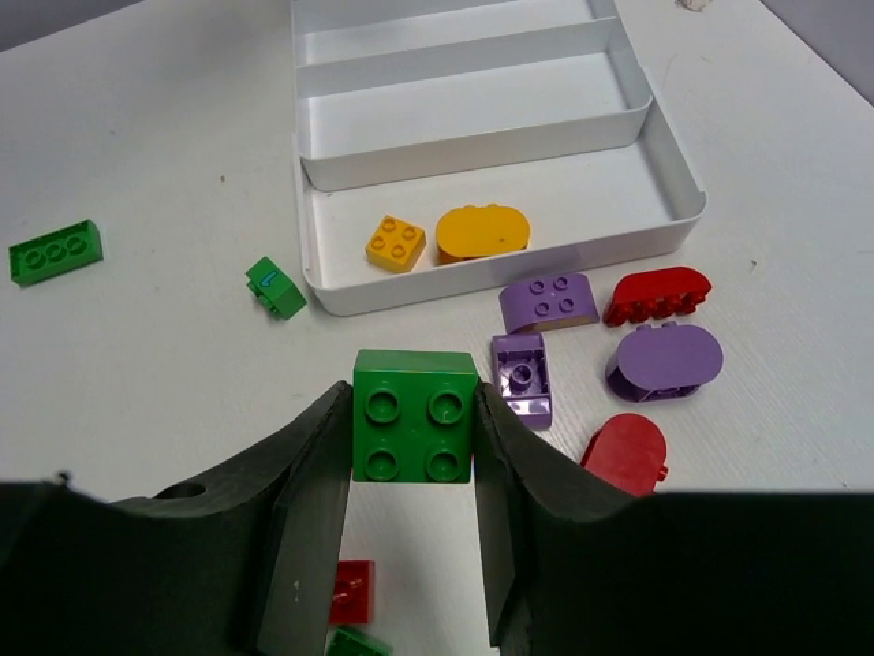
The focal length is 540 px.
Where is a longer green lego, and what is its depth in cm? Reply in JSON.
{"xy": [68, 249], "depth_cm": 40.3}
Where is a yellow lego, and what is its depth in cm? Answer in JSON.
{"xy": [396, 245], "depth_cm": 36.9}
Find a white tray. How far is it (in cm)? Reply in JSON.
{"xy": [462, 92], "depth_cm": 44.5}
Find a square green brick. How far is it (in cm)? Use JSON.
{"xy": [275, 290], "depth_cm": 35.5}
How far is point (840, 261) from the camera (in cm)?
37.0
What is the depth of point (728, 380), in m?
0.344
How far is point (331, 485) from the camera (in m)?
0.110
